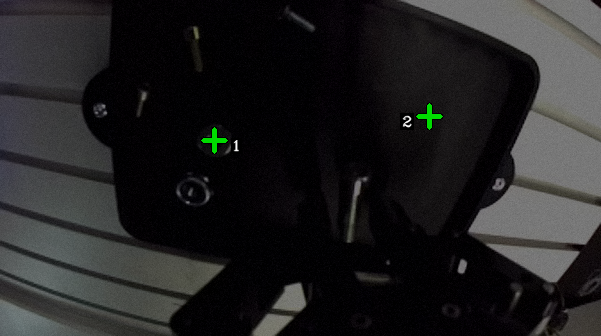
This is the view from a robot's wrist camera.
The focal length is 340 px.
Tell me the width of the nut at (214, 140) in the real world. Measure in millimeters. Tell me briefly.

Approximately 17mm.

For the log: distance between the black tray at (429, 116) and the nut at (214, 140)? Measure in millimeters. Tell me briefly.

roughly 106mm

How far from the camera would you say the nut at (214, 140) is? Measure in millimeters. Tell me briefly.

Somewhere near 165mm.

